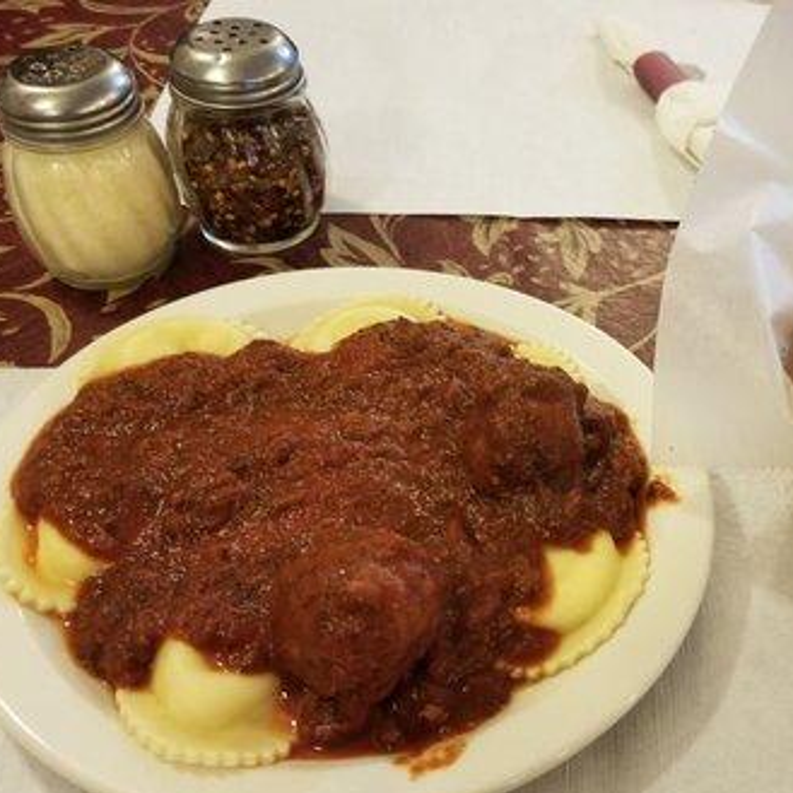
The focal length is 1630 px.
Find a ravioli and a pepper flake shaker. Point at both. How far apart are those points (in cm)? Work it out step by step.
Ravioli: pixel (206, 712), depth: about 51.9 cm
Pepper flake shaker: pixel (247, 136), depth: about 68.7 cm
Difference across the image: about 21.2 cm
Depth difference = 68.7 - 51.9 = 16.8 cm
Total distance = sqrt(difference across the image^2 + depth difference^2) = sqrt(21.2^2 + 16.8^2) = 27.0 cm
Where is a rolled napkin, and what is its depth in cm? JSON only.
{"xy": [666, 90], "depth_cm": 80.1}
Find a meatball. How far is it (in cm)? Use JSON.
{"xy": [353, 625], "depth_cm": 50.4}
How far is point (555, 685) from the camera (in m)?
0.537
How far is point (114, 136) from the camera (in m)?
0.661
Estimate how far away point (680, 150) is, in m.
0.782
